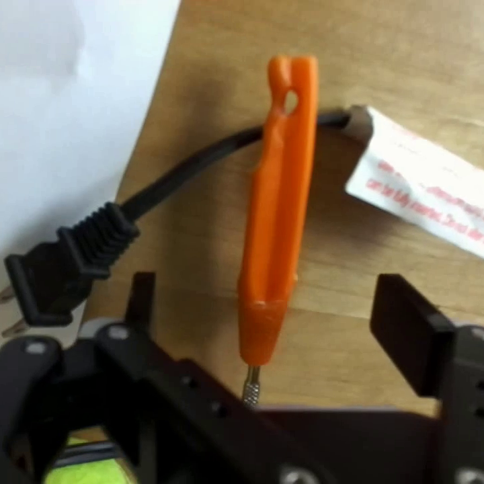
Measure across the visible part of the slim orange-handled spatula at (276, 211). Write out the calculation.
Physical size ≈ 1.7 cm
Endpoints: (248, 207), (305, 215)
Size in the image = √((305 - 248)² + (215 - 207)²) = 58 px
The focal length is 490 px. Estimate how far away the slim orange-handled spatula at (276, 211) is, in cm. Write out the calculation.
Distance from the camera = focal length × physical size / size in the image = 490 × 1.7 / 58 = 14.4 cm
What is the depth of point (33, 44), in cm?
13.3
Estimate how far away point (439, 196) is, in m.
0.144
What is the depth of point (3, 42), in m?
0.132
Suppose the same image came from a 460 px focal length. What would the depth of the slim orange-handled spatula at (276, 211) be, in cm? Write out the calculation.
Distance from the camera = focal length × physical size / size in the image = 460 × 1.7 / 58 = 13.5 cm
